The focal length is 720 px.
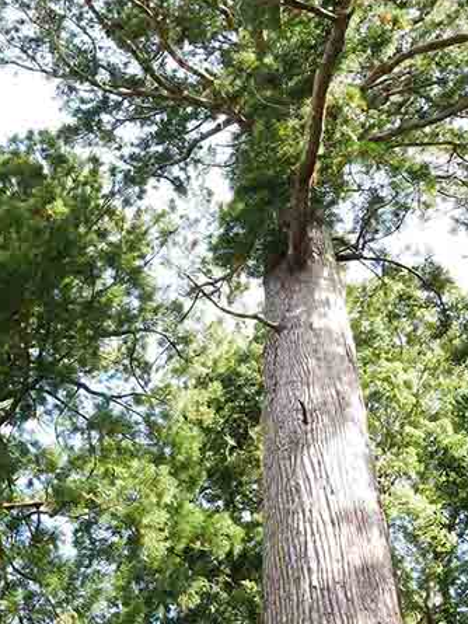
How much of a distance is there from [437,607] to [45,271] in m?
5.51

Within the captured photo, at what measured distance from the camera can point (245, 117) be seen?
6.55m

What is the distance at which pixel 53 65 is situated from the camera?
304 inches

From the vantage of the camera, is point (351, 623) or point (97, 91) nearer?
point (351, 623)

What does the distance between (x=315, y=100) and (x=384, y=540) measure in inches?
91.2

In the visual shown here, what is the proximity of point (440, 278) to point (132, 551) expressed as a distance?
13.4 feet

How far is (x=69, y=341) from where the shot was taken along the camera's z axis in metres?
6.76

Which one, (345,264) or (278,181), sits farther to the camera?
(345,264)

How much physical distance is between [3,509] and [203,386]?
3.96 meters

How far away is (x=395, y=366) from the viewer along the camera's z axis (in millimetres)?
9215

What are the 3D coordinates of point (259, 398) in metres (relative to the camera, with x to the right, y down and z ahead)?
(0.38, 1.22, 10.49)

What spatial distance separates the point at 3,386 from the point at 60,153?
8.89 ft

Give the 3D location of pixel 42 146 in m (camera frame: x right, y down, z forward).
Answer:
(-2.11, -1.83, 7.80)

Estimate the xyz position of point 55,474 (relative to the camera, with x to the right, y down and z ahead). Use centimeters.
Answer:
(-148, 133, 619)

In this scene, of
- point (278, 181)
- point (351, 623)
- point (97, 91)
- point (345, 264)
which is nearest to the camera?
point (351, 623)

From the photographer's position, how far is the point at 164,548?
6.23 m

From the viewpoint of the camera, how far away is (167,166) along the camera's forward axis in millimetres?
7539

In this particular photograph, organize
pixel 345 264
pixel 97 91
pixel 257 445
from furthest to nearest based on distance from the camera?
pixel 257 445
pixel 97 91
pixel 345 264

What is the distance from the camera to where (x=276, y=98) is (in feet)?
17.6

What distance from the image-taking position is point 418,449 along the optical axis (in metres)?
9.11

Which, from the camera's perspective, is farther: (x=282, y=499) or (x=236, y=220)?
(x=236, y=220)

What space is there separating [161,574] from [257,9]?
15.5 ft

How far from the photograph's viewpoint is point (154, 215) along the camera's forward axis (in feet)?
26.0
